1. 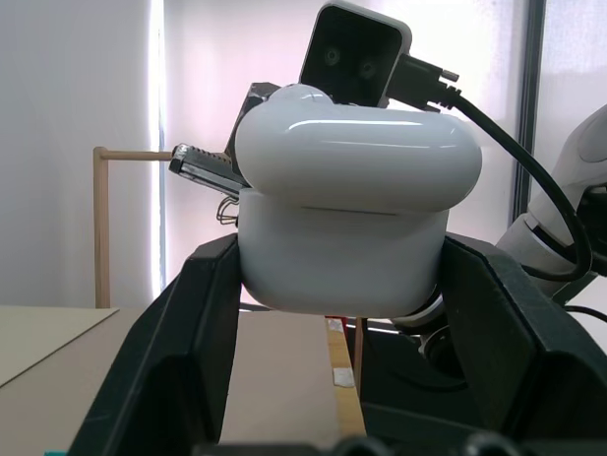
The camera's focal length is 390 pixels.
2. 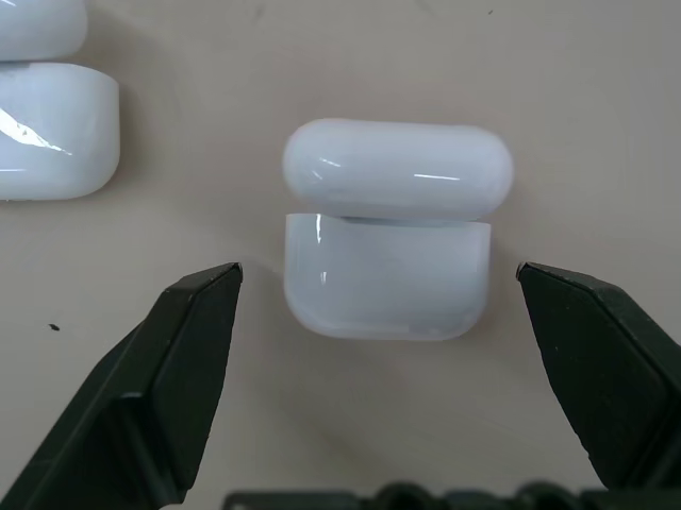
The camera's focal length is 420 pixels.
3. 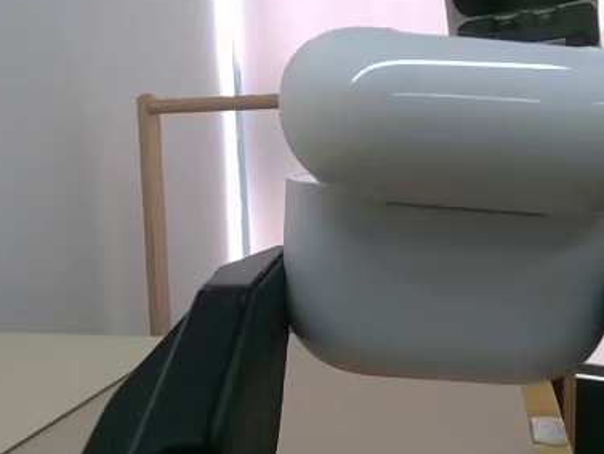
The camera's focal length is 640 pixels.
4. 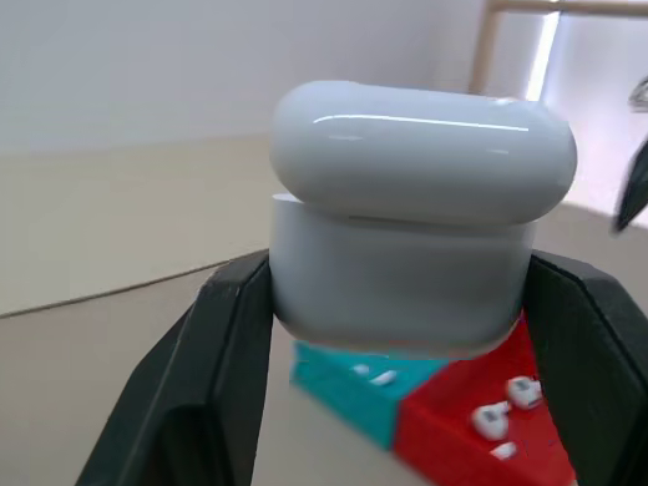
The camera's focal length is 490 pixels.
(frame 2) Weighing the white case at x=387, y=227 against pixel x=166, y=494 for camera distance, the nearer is pixel x=166, y=494.
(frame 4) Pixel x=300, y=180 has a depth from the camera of 7.9cm.
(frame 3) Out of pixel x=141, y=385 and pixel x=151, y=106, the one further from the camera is pixel x=151, y=106.
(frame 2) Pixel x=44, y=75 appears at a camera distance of 9.4cm.
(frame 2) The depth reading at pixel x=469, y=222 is 9.5cm.
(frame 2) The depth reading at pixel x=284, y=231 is 10.4cm.
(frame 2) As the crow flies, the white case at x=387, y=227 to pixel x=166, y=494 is 6.5cm.
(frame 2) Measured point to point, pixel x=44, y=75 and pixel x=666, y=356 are 13.3cm apart.
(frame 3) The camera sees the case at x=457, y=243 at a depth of 8.7cm.
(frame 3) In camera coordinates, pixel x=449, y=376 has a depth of 9.3cm.
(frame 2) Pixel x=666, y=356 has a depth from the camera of 6.2cm.
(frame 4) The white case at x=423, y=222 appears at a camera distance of 8.4cm.
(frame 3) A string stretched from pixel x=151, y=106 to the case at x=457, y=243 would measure 112.4cm.
